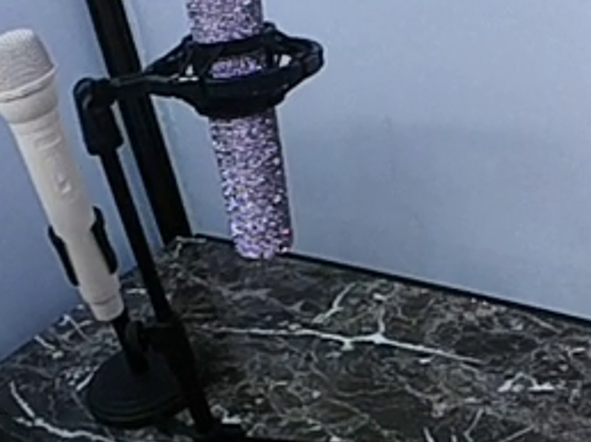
depth to the point at [99, 225]: 22 inches
depth to the point at [136, 147]: 38 inches
depth to the point at [438, 291]: 29 inches
